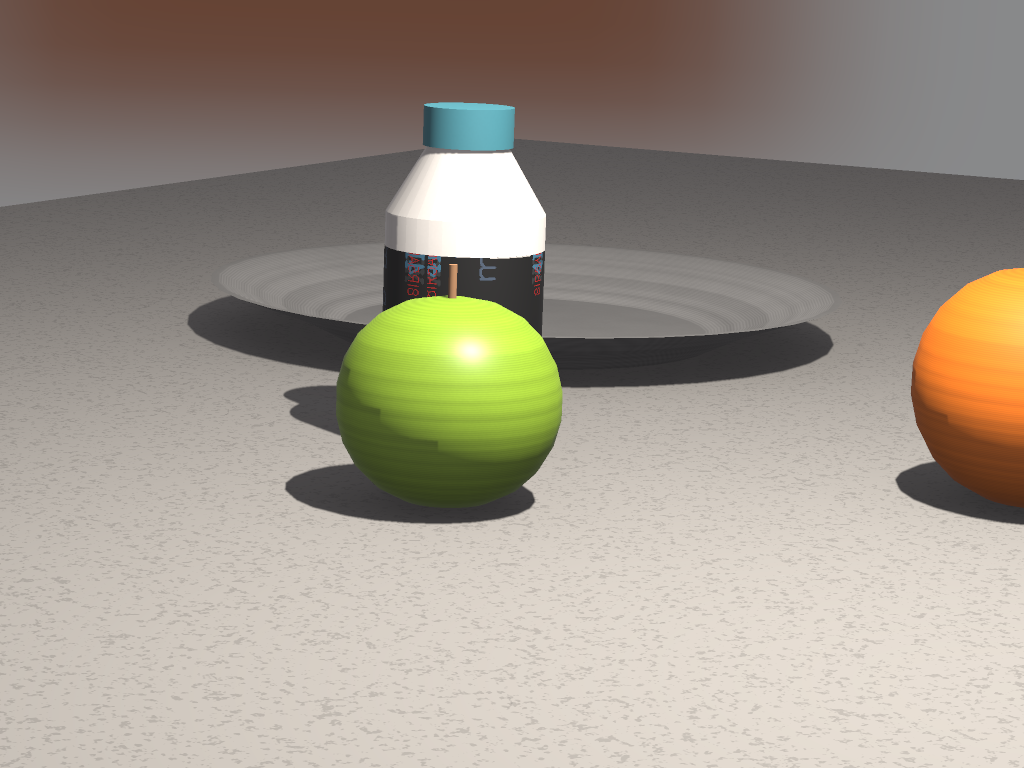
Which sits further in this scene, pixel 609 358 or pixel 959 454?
pixel 609 358

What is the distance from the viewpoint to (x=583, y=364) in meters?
0.940

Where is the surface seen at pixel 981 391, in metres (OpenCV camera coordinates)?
(0.141, 0.002, 0.711)

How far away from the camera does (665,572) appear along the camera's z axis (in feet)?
2.144

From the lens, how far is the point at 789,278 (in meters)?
1.069

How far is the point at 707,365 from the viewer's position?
967mm

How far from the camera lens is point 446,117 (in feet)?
2.515

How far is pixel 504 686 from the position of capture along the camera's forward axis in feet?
1.807

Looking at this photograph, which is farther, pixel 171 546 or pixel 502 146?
pixel 502 146

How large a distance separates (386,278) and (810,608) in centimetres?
21.9

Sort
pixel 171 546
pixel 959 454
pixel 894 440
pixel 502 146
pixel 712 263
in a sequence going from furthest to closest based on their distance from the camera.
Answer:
pixel 712 263 → pixel 894 440 → pixel 502 146 → pixel 959 454 → pixel 171 546

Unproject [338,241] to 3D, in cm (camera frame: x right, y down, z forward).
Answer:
(-9.5, -7.8, 129.8)

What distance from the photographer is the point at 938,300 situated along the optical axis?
1.165m

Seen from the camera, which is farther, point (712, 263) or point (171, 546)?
point (712, 263)

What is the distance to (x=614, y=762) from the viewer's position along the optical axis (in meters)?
0.503

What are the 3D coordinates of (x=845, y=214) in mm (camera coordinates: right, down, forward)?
(212, -108, 1511)

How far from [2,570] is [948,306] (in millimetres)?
300

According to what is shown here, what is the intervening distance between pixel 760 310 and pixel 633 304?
7.3 centimetres

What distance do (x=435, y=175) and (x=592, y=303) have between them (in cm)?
33.0

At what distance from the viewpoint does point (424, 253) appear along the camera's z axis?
765 millimetres

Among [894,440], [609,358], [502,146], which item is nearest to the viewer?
[502,146]

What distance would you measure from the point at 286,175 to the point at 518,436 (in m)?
0.953

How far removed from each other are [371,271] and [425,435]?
422mm
